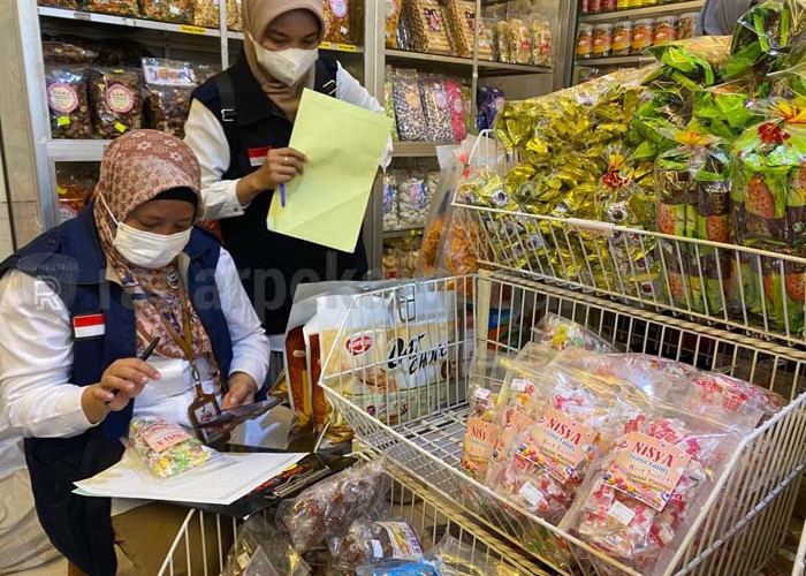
Question: Let me know the length of the packaged nuts bag at (168, 93). Answer in m. Answer in a sentence.
Answer: Physically, the packaged nuts bag at (168, 93) is about 0.19 m in length.

Question: Length of the white paper document at (189, 483) (longest side)? Answer in m. Answer in a sentence.
Answer: The span of the white paper document at (189, 483) along its longest direction is 0.31 m.

Question: How far is the white face mask at (146, 244) away from the white paper document at (189, 483)? Answer in m. Answer in a sentence.
Answer: Between the white face mask at (146, 244) and the white paper document at (189, 483), the distance is 0.46 m.

Question: Camera distance of the packaged nuts bag at (168, 93)? Answer in m. Answer in a sentence.
Answer: From the viewpoint of this photo, the packaged nuts bag at (168, 93) is 2.18 m away.

Question: Distance between the clear plastic snack bag at (563, 440) and the packaged nuts bag at (168, 93) please
Answer in m. Answer in a sentence.
Answer: The Euclidean distance from the clear plastic snack bag at (563, 440) to the packaged nuts bag at (168, 93) measures 1.62 m.

